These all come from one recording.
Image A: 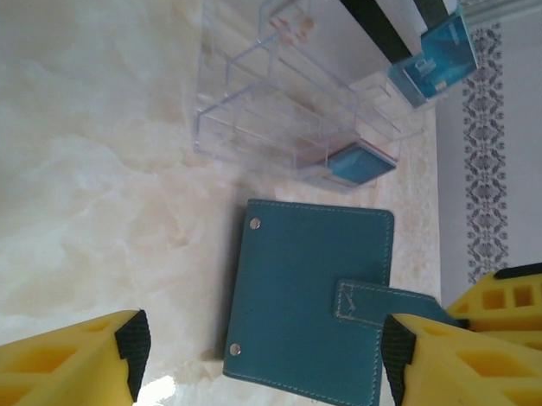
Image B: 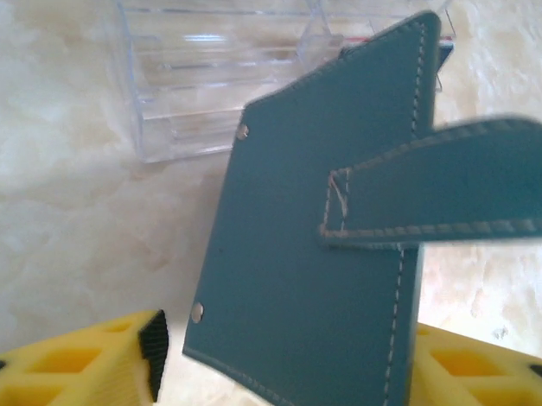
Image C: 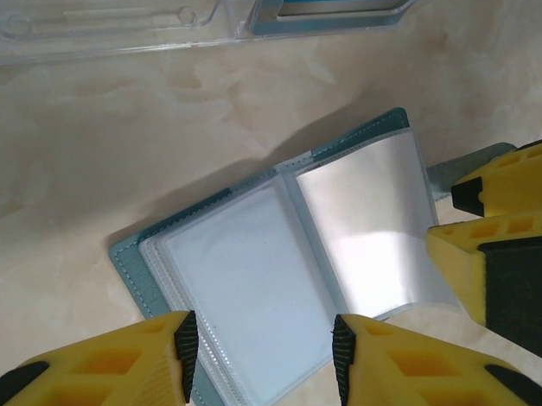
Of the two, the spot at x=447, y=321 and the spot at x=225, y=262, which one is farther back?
The spot at x=447, y=321
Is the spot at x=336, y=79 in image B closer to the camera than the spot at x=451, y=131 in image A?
Yes
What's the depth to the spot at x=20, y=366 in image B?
0.060 m
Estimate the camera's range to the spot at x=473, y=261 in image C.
0.122 m
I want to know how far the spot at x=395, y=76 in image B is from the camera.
0.089 m
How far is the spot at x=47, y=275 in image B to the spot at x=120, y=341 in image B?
0.096 m
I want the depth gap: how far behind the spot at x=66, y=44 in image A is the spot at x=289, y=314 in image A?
0.050 m
